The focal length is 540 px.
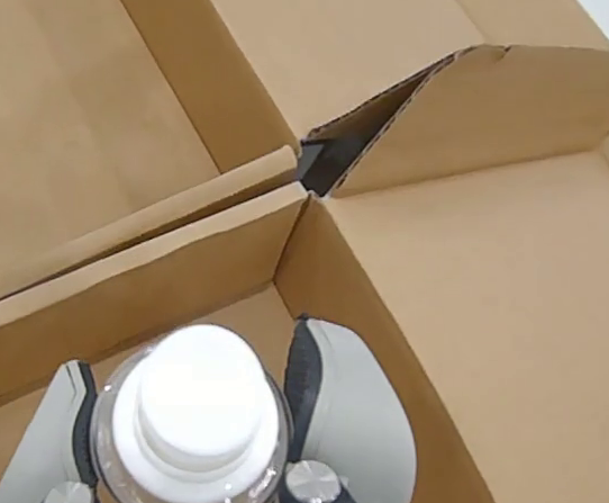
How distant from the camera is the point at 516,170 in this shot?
270mm

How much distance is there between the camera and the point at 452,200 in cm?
23.0

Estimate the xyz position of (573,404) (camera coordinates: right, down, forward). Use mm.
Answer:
(98, 56, 203)

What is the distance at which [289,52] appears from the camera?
0.742 feet

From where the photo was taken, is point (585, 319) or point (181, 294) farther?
point (585, 319)

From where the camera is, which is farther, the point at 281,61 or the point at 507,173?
the point at 507,173

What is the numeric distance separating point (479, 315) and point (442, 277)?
0.019 m

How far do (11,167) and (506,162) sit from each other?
0.227 meters

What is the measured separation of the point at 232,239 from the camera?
0.191 metres

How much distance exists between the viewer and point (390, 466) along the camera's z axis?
9.7cm

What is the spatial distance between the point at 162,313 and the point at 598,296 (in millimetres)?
189

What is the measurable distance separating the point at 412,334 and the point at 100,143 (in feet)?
0.576

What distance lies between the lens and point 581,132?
0.979 ft

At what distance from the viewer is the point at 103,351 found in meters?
0.214

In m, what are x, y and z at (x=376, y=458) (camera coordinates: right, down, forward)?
(0.013, 0.038, 0.097)

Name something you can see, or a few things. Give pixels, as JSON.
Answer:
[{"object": "clear casing", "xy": [191, 427]}]

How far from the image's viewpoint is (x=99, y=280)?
0.549 feet

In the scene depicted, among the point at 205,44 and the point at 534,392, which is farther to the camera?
the point at 205,44
